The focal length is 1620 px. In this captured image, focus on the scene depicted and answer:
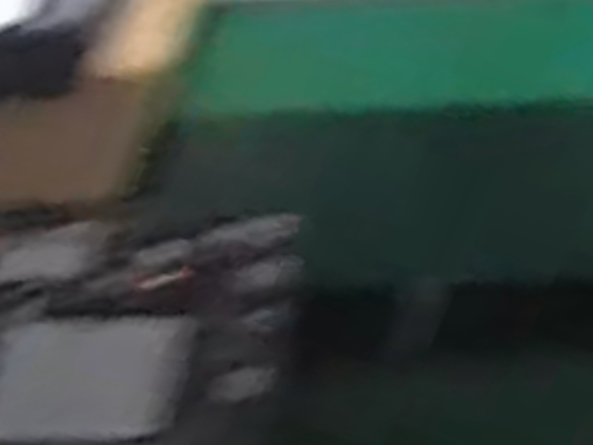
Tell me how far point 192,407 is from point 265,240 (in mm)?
107

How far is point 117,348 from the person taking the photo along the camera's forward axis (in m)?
0.687

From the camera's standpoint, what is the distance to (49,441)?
2.136ft

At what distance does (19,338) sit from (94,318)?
3.2cm

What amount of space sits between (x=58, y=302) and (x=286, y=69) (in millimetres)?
317

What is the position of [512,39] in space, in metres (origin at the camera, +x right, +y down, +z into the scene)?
(0.136, -0.115, 1.021)

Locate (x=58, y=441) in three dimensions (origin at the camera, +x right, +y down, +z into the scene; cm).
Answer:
(-9.3, 8.7, 65.1)

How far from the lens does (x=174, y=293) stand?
2.325ft

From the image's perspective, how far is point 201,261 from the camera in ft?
2.355

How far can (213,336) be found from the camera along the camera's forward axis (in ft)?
2.237

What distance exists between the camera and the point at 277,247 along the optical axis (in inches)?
28.57

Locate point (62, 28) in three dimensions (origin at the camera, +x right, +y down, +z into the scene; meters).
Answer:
(-0.135, -0.112, 0.972)

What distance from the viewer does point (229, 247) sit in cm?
72.6

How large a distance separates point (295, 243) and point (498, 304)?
0.312 ft

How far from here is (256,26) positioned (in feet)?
3.198

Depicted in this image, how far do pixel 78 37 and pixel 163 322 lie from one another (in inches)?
12.83

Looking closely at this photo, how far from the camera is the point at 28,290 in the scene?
72.3cm
